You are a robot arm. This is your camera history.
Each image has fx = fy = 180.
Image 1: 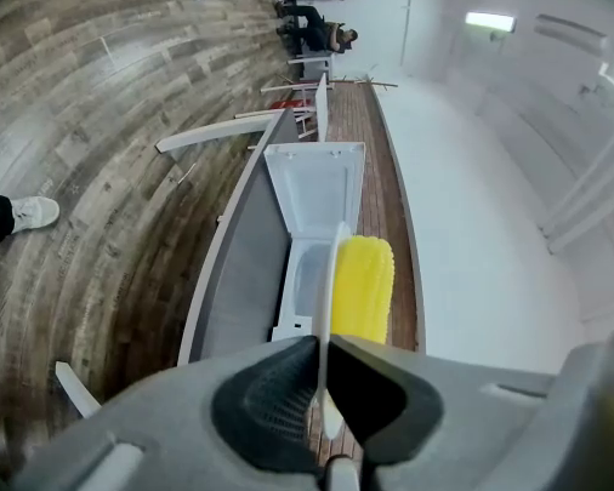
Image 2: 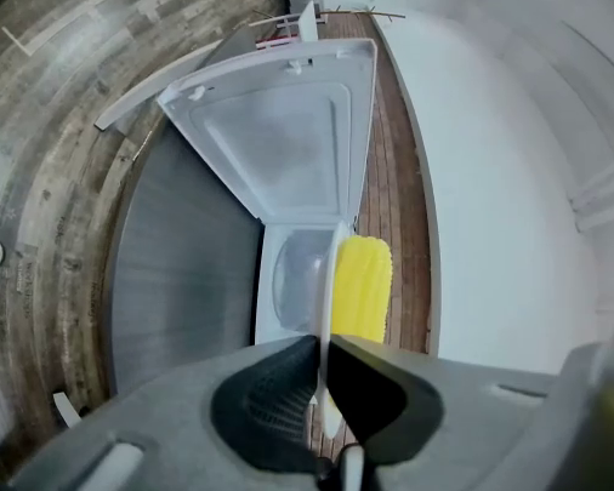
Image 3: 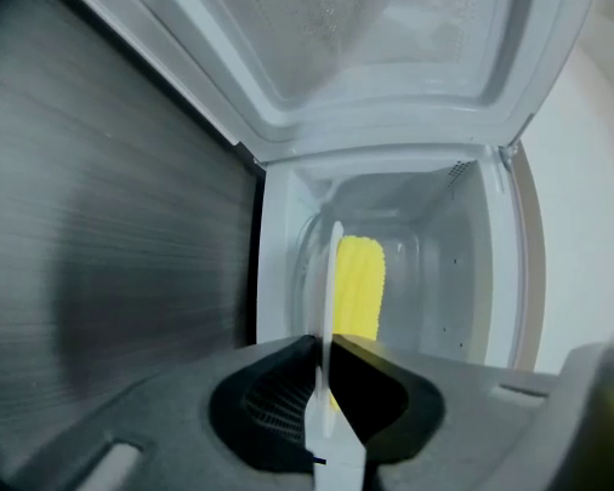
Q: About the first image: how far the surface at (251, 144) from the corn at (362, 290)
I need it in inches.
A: 82.3
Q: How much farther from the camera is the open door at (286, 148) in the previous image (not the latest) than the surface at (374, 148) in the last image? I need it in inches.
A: 3.7
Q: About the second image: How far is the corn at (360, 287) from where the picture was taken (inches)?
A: 5.3
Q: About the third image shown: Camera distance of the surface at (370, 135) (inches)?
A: 5.0
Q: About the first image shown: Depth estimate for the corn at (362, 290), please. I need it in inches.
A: 5.3
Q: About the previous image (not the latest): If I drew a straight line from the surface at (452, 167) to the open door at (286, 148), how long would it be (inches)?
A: 39.8
